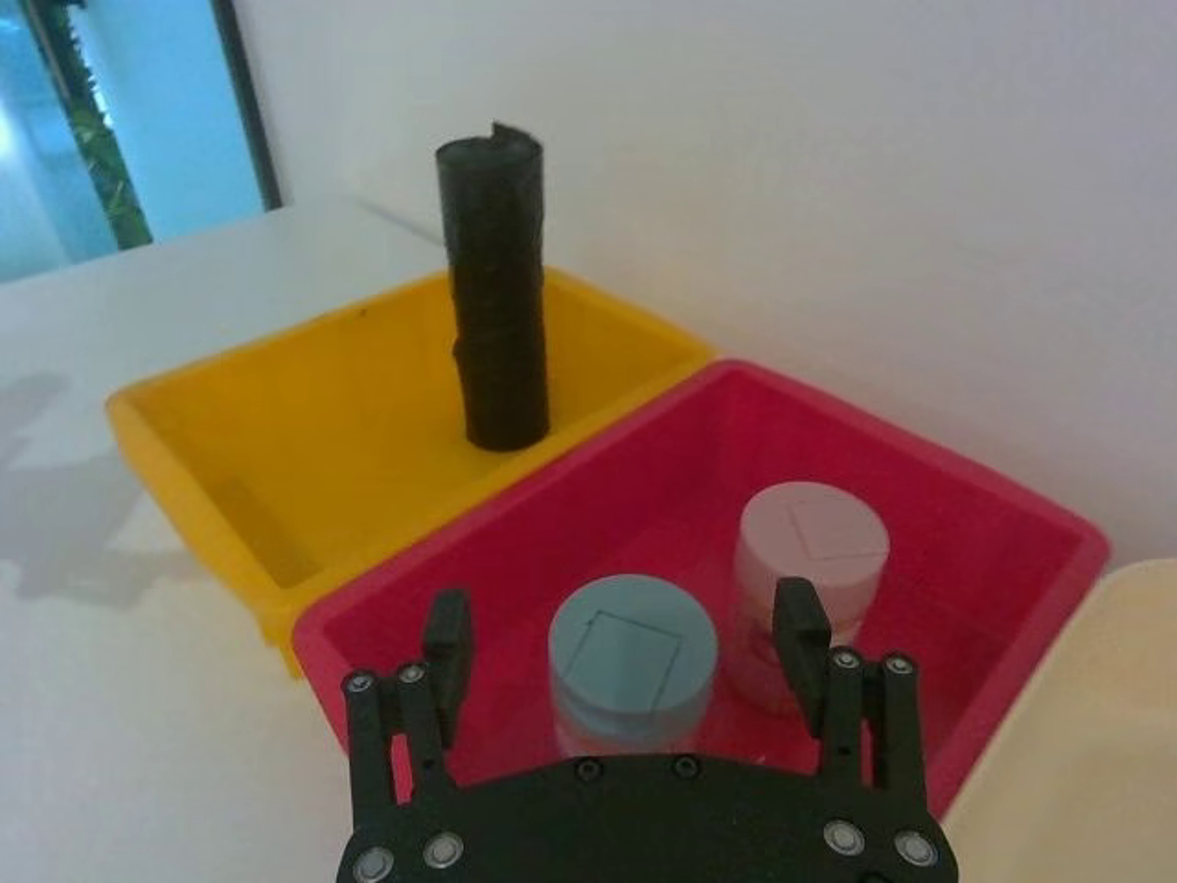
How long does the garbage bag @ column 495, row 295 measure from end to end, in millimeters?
159 millimeters.

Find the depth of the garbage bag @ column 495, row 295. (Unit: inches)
12.9 inches.

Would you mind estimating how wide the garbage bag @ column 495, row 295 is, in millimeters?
41 millimeters.

